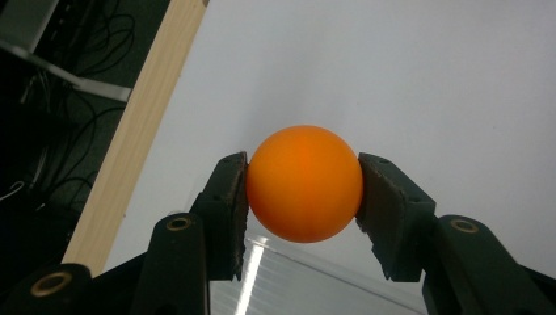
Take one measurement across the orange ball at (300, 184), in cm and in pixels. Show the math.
Physical span ~ 3.5 cm
Edge pixels: (247, 184), (362, 184)
Span in pixels = 362 - 247 = 115 px
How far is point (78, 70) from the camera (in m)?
1.61
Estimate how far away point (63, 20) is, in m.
1.77
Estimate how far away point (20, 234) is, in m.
1.11
